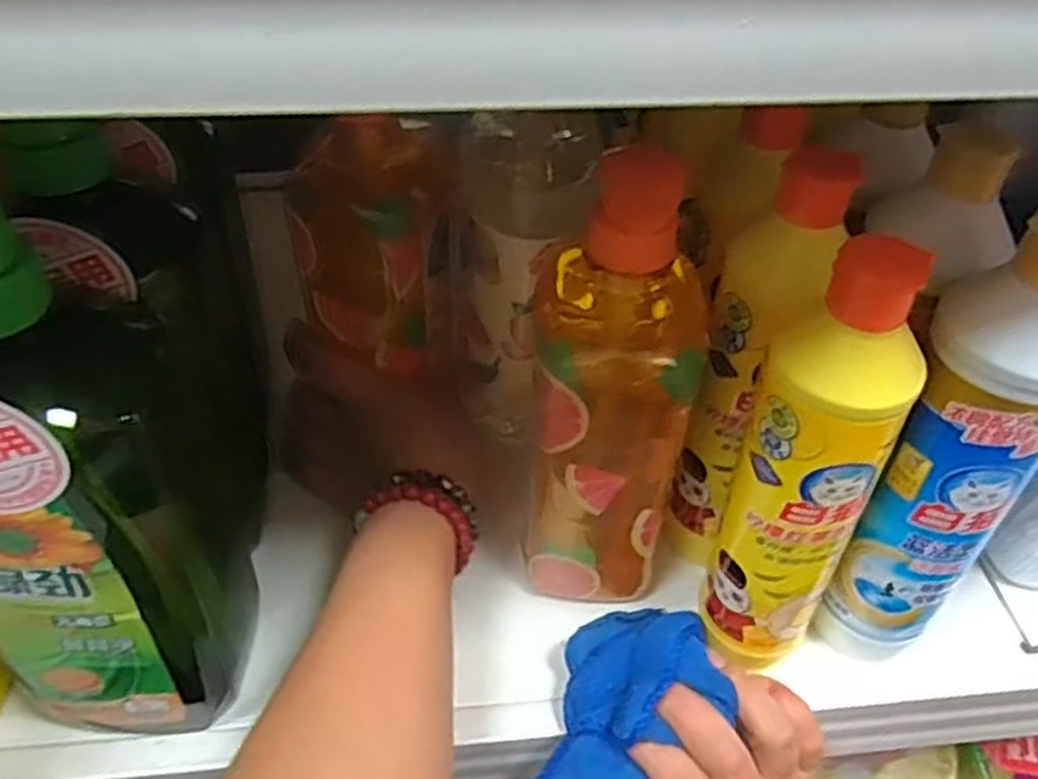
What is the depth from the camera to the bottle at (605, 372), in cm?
37.9
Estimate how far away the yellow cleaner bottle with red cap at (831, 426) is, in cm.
34.6
